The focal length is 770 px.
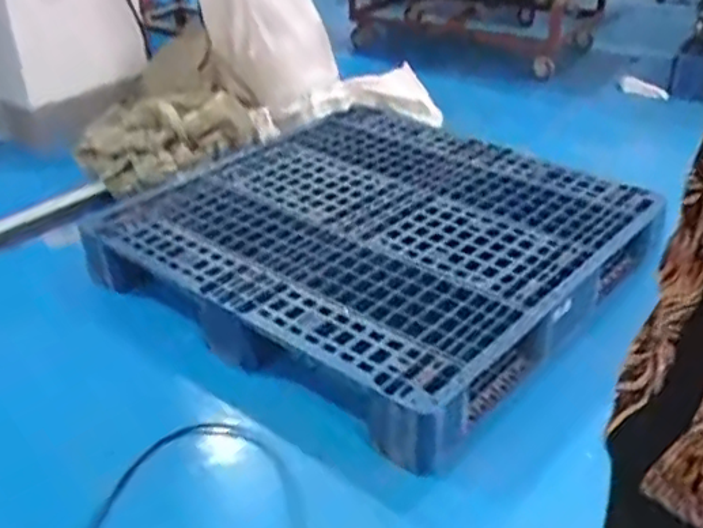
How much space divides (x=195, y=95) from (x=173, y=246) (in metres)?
0.81

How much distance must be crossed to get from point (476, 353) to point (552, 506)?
0.35 meters

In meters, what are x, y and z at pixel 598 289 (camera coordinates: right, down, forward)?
(0.572, 0.058, 1.782)

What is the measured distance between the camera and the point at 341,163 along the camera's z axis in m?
2.17

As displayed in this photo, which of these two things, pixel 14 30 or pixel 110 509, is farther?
pixel 14 30

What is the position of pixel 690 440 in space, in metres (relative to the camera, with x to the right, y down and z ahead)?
(0.168, 0.087, 0.383)

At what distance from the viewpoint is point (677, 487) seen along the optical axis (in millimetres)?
378

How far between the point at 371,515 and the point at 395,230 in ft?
2.32

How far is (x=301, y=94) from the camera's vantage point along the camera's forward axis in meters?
2.55

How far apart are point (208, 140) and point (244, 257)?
2.362 feet

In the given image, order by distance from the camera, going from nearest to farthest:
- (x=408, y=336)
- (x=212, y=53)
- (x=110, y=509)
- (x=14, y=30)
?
1. (x=110, y=509)
2. (x=408, y=336)
3. (x=14, y=30)
4. (x=212, y=53)

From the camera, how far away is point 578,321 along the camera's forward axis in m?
1.72

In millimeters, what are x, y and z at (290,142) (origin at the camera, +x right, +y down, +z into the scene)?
(-182, -363, 2299)

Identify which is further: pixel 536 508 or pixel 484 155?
pixel 484 155

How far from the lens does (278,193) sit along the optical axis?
201.6cm

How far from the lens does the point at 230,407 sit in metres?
1.55

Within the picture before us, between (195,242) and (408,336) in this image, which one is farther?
(195,242)

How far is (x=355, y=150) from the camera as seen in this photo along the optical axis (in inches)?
89.22

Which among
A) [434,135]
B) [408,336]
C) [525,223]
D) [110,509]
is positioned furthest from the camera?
[434,135]

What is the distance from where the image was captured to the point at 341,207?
196.4 centimetres

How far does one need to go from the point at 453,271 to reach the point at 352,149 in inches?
27.47

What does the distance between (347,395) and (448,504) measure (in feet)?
0.92

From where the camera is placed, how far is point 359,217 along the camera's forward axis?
1923 millimetres
